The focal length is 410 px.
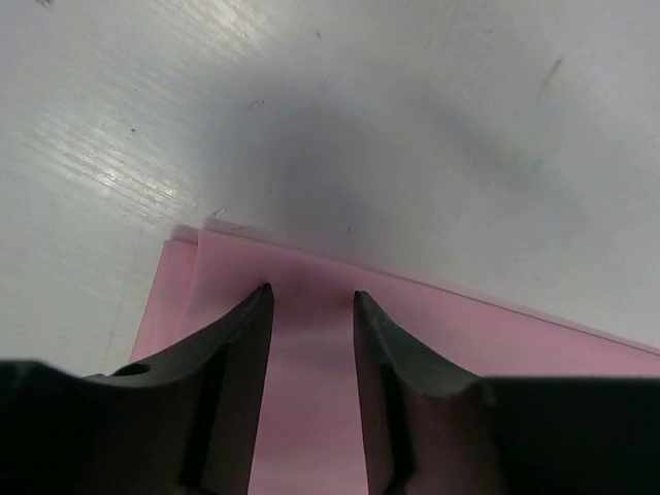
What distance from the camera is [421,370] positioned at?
3.03 inches

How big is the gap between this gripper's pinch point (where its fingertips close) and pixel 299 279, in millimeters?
14

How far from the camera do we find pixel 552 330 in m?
0.195

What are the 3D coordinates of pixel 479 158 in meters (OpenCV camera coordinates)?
(0.058, -0.036, 0.156)

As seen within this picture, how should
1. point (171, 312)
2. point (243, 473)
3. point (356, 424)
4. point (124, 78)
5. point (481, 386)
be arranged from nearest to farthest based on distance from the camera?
1. point (481, 386)
2. point (243, 473)
3. point (124, 78)
4. point (171, 312)
5. point (356, 424)

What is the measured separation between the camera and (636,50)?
0.496 ft

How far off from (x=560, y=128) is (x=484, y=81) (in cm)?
3.9

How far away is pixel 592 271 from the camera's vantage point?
18.7 centimetres

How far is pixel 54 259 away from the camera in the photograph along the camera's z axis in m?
0.142

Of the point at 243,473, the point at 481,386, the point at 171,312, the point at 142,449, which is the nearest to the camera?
the point at 481,386

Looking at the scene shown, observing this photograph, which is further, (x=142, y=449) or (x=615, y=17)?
(x=615, y=17)

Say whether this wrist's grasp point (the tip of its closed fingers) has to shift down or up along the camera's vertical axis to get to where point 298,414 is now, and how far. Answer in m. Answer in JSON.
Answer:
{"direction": "down", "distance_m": 0.058}

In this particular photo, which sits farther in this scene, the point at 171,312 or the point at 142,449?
the point at 171,312

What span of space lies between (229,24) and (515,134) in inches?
4.35

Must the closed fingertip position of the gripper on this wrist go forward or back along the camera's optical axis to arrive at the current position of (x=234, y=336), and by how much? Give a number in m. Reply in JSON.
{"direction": "back", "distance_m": 0.053}

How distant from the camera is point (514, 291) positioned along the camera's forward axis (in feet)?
0.600

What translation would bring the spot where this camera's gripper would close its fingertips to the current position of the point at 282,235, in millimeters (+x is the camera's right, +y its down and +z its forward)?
(-12, -23, 4)

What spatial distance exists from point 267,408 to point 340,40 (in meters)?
0.152

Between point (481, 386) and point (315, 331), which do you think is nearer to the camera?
point (481, 386)

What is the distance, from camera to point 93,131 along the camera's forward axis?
0.129 metres

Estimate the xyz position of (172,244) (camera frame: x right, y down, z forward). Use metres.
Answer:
(-0.057, -0.002, 0.148)

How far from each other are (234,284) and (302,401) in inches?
2.64

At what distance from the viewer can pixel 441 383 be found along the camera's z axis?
0.069 metres

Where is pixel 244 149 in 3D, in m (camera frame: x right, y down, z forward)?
(-0.029, -0.035, 0.140)

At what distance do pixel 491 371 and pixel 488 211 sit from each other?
0.277 ft

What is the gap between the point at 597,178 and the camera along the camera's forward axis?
169 mm

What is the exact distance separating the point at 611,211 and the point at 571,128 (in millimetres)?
46
